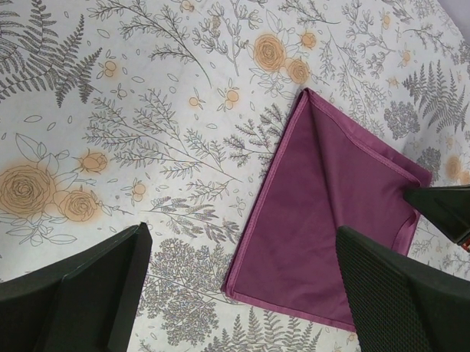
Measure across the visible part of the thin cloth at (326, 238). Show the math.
Physical size ≈ 24.6 cm
Edge pixels: (295, 316), (370, 132)
Size in pixels = sqrt((370 - 295)^2 + (316 - 132)^2) = 199 px
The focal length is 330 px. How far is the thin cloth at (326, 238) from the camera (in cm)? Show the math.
Depth = focal length * physical size / size in pixels = 330 * 24.6 / 199 = 40.8 cm
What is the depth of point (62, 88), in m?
0.268
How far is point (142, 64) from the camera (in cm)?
29.4
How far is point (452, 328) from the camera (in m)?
0.064
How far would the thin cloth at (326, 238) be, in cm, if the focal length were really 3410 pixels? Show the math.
Depth = focal length * physical size / size in pixels = 3410 * 24.6 / 199 = 421.5 cm
